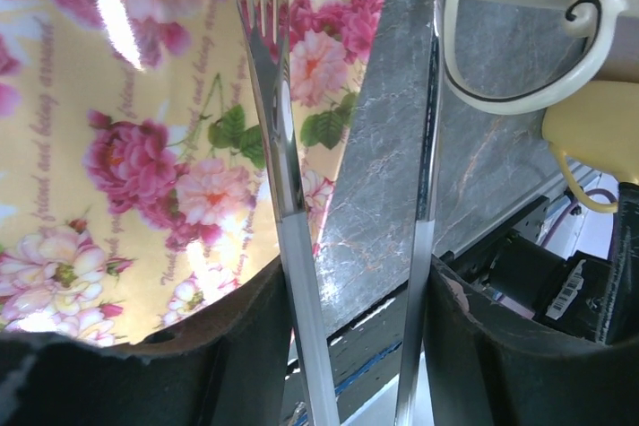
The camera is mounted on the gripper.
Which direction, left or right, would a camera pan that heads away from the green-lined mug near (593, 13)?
Left.
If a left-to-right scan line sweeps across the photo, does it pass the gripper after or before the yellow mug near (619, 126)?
Before.
